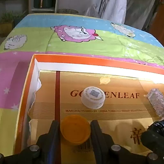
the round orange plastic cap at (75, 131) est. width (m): 0.028
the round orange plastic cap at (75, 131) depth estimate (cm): 11.6
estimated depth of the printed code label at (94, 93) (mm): 160
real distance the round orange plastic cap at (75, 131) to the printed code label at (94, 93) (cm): 6.2
